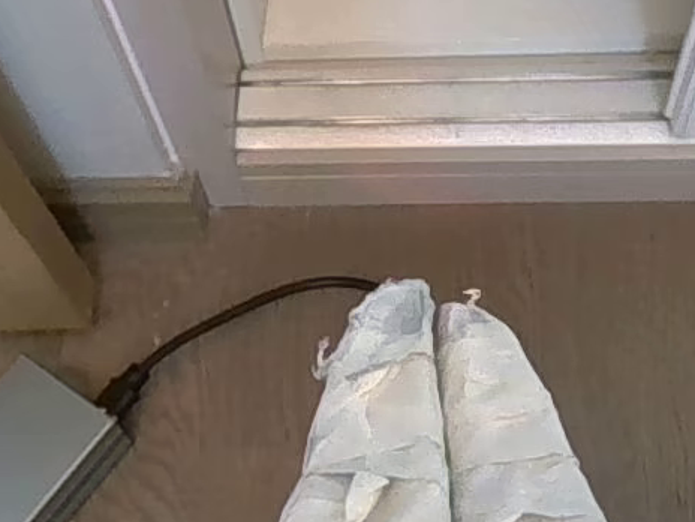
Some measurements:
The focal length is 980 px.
Please tell me the depth of the point at 225,294 as seen from the camera. Use centimeters.
82.0

Please tell me the depth of the point at 587,303 as seen from the camera. Use centimeters.
79.5

Distance from the point at 150,432 to the point at 574,39? Use centimeters.
47.5

How much is the distance from the point at 587,303 to the point at 393,32? Use centimeters.
28.4

Check whether the distance from the camera to the point at 459,182 is below 43 centimetres. Return a boolean.
false

Depth order question: does the point at 35,234 come after the point at 574,39 going away from the camera? Return a boolean.
false

camera to the point at 150,432 distance pls
Use centimeters.
75.7

What is the depth value of the point at 393,32? Use centimeters.
86.1

